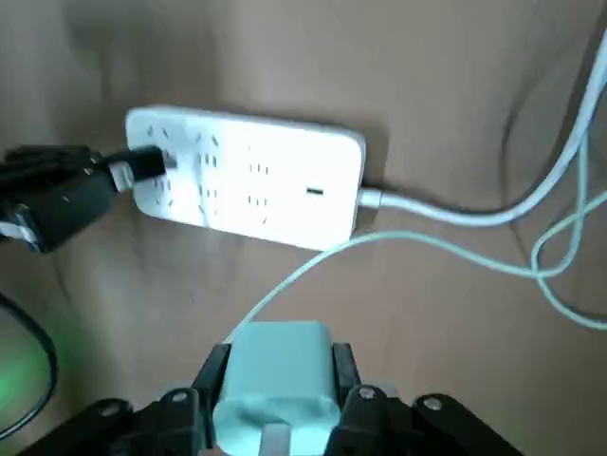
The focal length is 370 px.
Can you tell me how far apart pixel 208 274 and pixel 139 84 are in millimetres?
175

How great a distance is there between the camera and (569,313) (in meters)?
0.284

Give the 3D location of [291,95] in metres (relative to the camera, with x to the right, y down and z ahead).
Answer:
(-0.010, -0.098, 0.269)

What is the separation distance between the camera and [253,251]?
0.330 meters

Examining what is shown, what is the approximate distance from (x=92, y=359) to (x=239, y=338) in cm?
39.8

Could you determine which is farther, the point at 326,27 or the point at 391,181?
the point at 391,181

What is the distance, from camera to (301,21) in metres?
0.248

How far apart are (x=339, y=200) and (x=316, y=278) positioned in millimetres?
92

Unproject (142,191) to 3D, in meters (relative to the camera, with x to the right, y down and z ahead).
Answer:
(-0.134, -0.031, 0.302)

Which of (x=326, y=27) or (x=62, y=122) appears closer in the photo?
(x=326, y=27)

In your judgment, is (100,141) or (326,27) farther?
(100,141)

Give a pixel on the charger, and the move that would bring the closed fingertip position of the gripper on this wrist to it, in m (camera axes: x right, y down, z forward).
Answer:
(277, 380), offset (-0.001, -0.003, -0.031)

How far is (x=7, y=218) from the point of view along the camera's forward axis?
0.192m

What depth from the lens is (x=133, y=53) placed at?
0.284 metres

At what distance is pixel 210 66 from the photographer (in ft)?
0.900

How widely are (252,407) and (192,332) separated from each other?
29.5 centimetres

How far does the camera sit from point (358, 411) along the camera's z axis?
0.320 feet

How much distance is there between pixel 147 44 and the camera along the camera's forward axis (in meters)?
0.279
